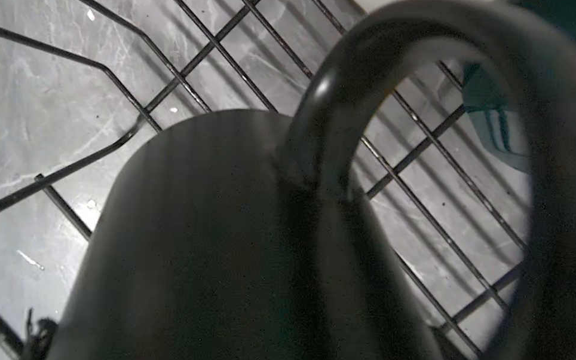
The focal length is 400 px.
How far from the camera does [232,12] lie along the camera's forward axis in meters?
0.214

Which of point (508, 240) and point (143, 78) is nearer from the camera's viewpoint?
point (143, 78)

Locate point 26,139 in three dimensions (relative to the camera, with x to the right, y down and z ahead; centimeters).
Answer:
(-15.6, -2.3, 22.2)

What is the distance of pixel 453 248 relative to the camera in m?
0.250

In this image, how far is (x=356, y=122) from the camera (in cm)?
7.7

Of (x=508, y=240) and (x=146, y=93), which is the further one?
(x=508, y=240)

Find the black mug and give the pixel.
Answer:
(185, 270)

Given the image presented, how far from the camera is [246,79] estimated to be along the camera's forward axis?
0.220 metres

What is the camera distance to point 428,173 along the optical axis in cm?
24.0

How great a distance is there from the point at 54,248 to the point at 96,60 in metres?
0.111

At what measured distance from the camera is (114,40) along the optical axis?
8.39 inches

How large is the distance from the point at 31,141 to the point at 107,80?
0.059 meters

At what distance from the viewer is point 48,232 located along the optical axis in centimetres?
23.5

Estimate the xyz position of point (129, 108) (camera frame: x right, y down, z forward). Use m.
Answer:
(-0.092, -0.039, 0.222)

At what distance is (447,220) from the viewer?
24.7 centimetres

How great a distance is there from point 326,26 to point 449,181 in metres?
0.107
